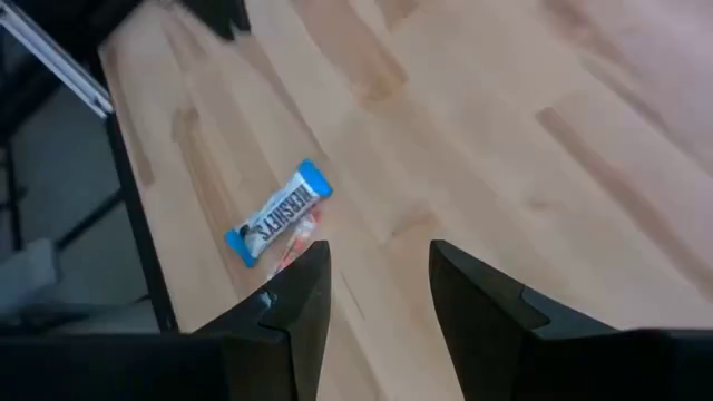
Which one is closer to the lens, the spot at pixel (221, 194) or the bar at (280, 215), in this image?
bar at (280, 215)
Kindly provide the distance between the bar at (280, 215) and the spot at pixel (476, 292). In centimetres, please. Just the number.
21.6
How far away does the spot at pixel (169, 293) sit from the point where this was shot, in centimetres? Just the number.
31.7
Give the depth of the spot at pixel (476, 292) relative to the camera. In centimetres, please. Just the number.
7.5
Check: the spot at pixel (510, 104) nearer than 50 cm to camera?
yes
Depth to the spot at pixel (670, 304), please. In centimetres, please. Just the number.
18.4
